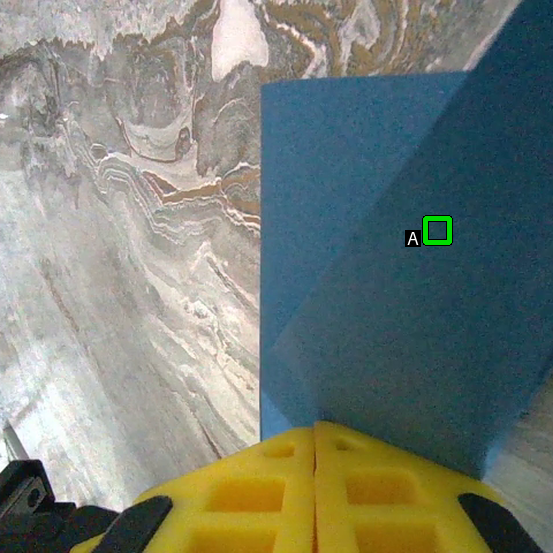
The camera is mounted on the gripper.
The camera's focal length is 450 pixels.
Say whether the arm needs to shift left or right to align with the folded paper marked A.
right

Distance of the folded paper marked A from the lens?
approx. 6.7cm

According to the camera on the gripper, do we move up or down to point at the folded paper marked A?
up

